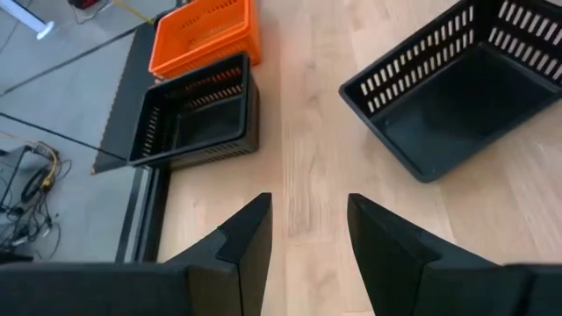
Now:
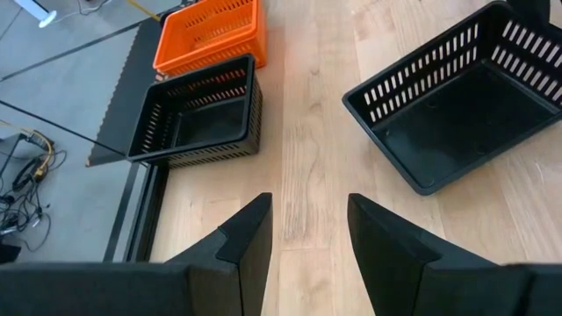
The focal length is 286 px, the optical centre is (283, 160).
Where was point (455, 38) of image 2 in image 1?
[450, 21]
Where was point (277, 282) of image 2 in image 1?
[284, 277]
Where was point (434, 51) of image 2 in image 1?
[429, 36]
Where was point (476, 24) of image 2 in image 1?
[471, 6]
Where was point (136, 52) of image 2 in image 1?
[134, 57]
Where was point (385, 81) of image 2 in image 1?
[382, 69]
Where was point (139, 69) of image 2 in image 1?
[136, 74]
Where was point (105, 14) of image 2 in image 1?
[101, 22]
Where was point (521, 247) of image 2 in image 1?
[527, 229]
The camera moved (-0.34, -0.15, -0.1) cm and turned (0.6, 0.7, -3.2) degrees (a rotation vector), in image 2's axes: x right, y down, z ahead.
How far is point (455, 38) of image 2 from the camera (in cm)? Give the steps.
Same point in image 1: (450, 21)
Lens distortion: small
With the camera's turn undone = (450, 21) rotated by (-0.6, -0.7, 3.2) degrees = (452, 35)
Parallax in x = 452 - 455 = -3 px, too small to triangulate
Depth by eye ≈ 25.1 cm
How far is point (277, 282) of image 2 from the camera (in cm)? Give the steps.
Same point in image 1: (284, 277)
Lens distortion: small
With the camera's turn undone = (284, 277) rotated by (-0.6, -0.7, 3.2) degrees = (274, 280)
Parallax in x = 274 - 277 = -3 px, too small to triangulate
Depth by eye ≈ 25.8 cm
